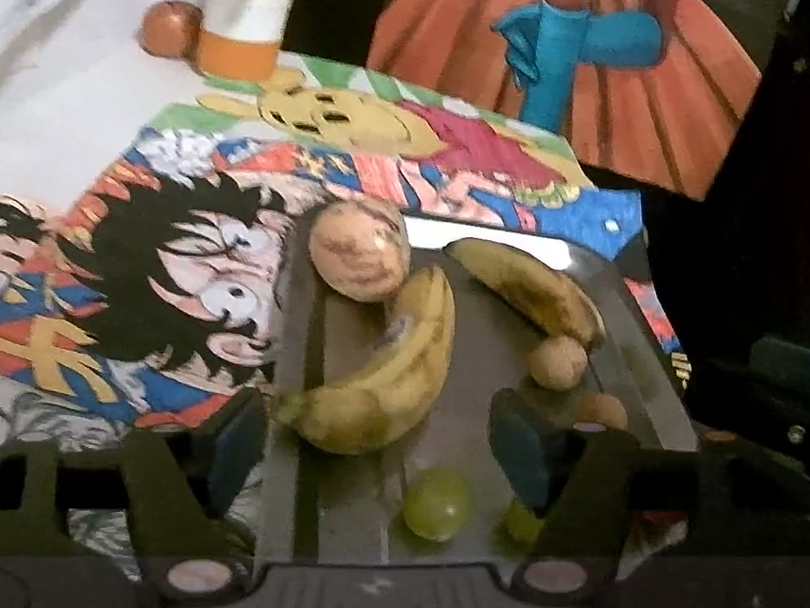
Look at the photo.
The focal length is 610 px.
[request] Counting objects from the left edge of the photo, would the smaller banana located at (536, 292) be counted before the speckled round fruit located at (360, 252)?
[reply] No
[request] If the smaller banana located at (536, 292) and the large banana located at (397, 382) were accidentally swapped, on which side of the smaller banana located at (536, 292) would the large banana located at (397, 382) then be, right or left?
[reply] Right
